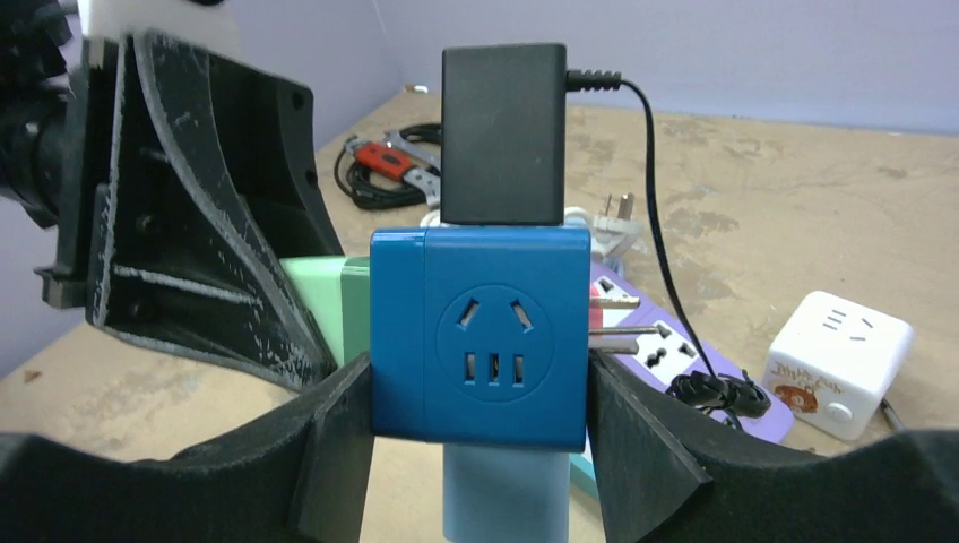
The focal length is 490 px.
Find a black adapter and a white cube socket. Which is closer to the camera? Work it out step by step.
Black adapter: at (503, 129), depth ~ 12.8 cm
White cube socket: at (838, 362), depth ~ 26.4 cm
Comparison: 12.8 < 26.4
Closer to the camera: black adapter
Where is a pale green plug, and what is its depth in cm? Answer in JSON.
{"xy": [321, 289], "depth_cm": 15.3}
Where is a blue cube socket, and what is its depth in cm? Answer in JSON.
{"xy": [480, 333], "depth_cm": 12.3}
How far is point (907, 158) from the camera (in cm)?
44.5
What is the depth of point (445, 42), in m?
0.774
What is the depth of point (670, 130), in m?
0.570
